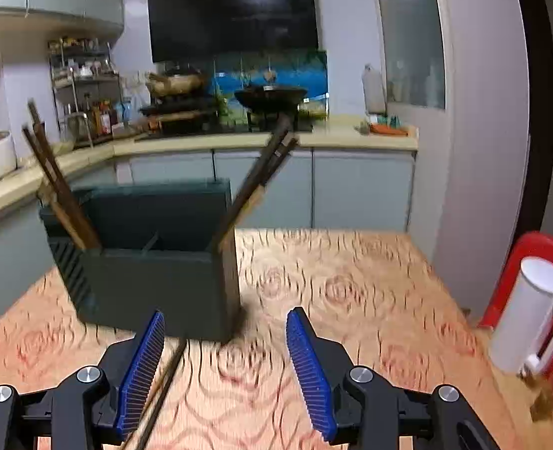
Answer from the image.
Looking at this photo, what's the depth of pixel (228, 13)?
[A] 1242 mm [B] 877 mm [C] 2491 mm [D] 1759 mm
A
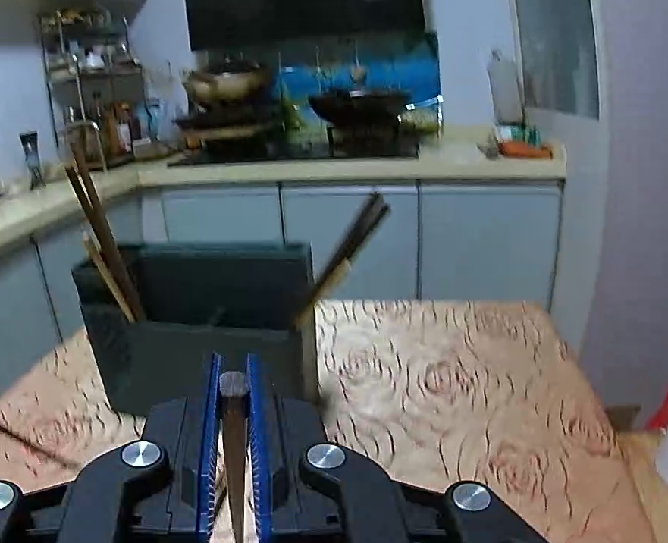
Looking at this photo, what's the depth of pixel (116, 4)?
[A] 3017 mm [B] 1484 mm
B
